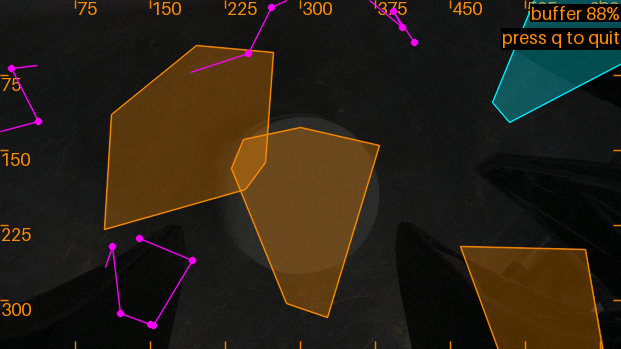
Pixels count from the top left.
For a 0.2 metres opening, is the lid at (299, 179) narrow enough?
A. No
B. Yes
B. Yes

